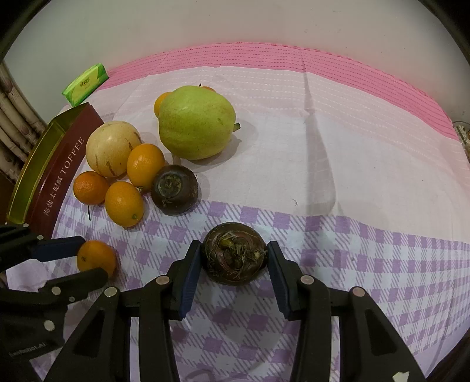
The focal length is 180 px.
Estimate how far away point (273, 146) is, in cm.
16.1
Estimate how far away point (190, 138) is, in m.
0.123
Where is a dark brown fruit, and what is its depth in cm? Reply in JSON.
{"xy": [234, 254], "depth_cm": 9.9}
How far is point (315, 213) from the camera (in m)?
0.127
